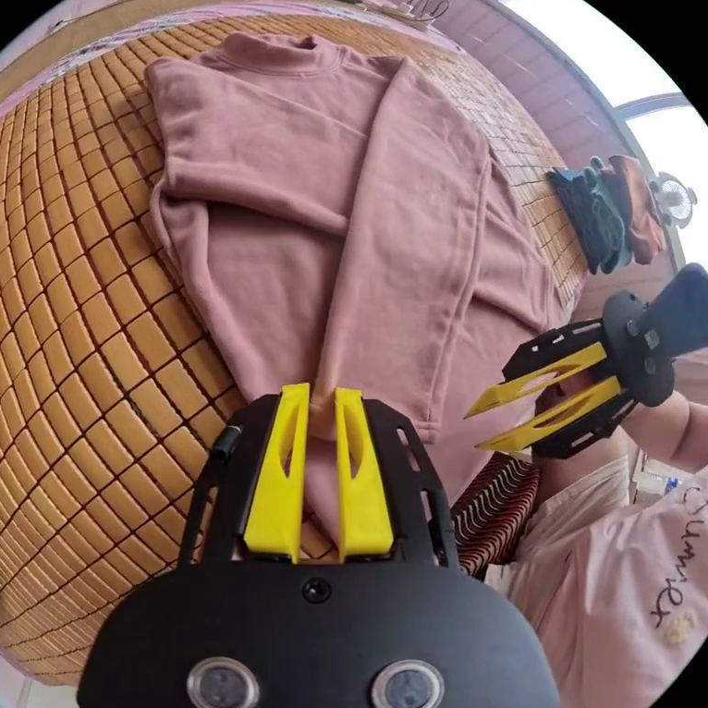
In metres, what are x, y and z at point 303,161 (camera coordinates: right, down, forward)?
(-0.039, -0.170, 0.193)

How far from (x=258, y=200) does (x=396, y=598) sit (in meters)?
0.217

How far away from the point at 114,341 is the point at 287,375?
0.124 metres

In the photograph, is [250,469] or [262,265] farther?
[262,265]

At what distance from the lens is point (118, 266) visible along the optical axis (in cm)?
13.0

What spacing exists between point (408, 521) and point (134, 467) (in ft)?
0.574

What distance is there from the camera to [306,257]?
0.180m

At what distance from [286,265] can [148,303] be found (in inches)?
3.89

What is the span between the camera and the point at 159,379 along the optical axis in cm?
13.7

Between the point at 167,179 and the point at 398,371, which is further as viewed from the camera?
the point at 398,371

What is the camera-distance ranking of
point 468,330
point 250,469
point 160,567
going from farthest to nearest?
point 468,330 → point 160,567 → point 250,469

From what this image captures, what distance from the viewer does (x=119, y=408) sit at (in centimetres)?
12.3

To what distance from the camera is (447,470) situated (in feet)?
0.751

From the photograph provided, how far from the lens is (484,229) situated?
0.280 metres

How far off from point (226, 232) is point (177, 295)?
0.056 m

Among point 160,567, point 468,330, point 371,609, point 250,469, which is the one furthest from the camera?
point 468,330

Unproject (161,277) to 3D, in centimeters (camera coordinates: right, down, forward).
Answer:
(-12.9, -5.6, 14.4)

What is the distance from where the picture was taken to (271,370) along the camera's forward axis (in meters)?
0.164

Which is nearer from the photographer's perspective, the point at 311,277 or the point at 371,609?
the point at 371,609

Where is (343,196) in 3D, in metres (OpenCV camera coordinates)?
(-0.006, -0.137, 0.205)

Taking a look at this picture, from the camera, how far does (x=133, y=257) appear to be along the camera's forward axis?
0.136 metres

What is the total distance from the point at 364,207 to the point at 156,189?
0.540 ft

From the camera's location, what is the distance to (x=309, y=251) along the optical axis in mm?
182
